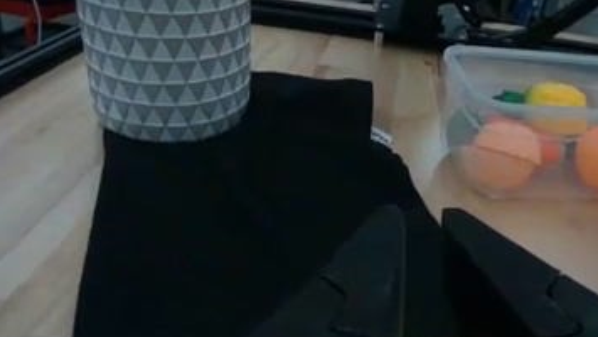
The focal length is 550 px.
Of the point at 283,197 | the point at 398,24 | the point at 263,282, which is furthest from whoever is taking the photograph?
the point at 398,24

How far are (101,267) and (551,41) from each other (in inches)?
25.38

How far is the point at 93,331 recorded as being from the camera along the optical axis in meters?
0.279

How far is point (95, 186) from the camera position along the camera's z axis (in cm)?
40.2

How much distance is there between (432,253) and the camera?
34.3cm

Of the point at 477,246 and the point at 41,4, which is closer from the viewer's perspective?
the point at 477,246

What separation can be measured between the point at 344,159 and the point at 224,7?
14.9cm

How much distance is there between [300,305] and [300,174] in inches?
13.64

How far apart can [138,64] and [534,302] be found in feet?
1.327

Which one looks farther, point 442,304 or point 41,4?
point 41,4

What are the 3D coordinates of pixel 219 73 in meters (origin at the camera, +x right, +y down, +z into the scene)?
(-0.062, -0.077, 0.448)

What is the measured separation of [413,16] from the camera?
2.319 feet

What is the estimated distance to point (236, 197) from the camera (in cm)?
38.2

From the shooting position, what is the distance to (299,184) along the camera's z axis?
0.403 metres

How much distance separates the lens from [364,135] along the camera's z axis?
473mm

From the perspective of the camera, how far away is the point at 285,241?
34.2cm

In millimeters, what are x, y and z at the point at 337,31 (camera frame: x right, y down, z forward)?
(55, -192, 754)

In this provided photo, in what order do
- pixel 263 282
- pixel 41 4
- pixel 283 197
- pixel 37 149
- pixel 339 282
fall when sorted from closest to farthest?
pixel 339 282 < pixel 263 282 < pixel 283 197 < pixel 37 149 < pixel 41 4

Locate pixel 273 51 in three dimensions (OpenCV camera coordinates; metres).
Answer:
(-0.029, -0.143, 0.671)

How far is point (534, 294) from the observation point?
6.6 cm

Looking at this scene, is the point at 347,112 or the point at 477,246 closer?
the point at 477,246

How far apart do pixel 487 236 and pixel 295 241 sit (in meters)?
0.260

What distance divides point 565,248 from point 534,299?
0.336 metres
